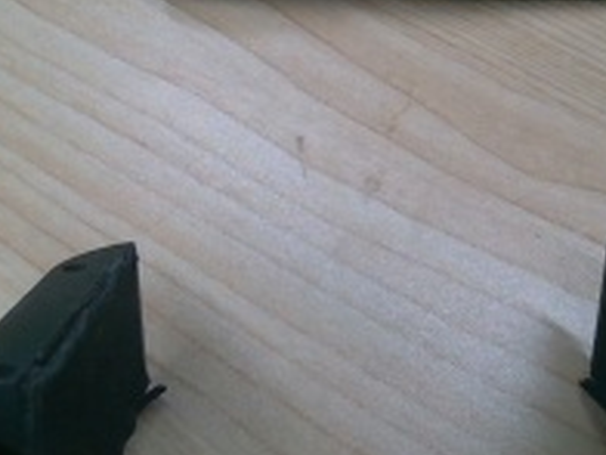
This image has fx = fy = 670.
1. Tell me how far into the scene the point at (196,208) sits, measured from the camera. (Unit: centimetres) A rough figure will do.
approx. 12 cm
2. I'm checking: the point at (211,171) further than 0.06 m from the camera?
yes
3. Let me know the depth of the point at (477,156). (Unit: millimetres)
approx. 128 mm
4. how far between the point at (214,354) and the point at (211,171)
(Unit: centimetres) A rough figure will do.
approx. 4 cm
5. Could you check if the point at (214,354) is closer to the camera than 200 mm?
yes
